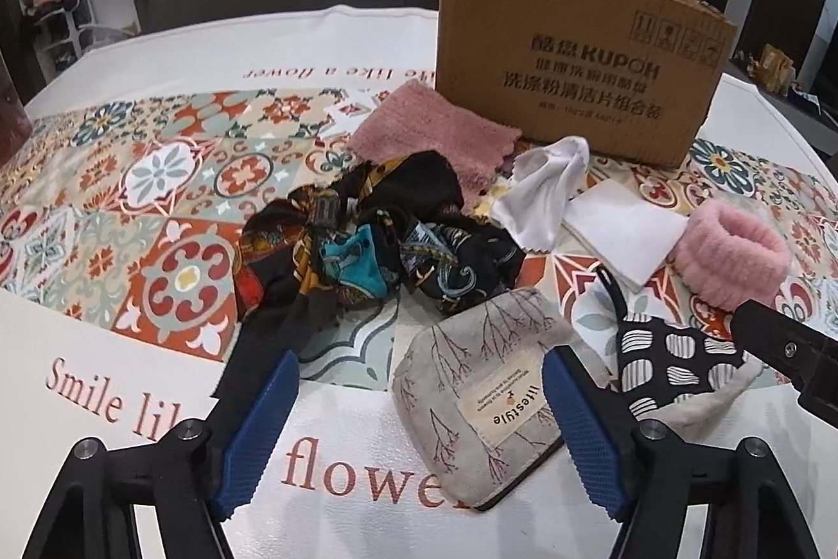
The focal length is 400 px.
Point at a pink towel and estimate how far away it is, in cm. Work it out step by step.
Location: (415, 119)
Edge pixels: (373, 111), (495, 171)
Span in the image = √((495 − 373)² + (171 − 111)²) = 136 px
Actual span ≈ 10.0 cm
Depth = focal length × actual span / span in the image = 400 × 10.0 / 136 = 29.4 cm
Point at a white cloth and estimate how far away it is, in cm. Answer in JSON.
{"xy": [547, 174], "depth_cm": 23.4}
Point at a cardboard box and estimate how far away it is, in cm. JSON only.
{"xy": [554, 46], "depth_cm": 24.5}
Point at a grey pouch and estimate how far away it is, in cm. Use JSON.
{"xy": [476, 415], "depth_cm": 16.6}
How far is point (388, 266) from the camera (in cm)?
20.3
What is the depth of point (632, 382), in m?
0.156
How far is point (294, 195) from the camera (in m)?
0.244
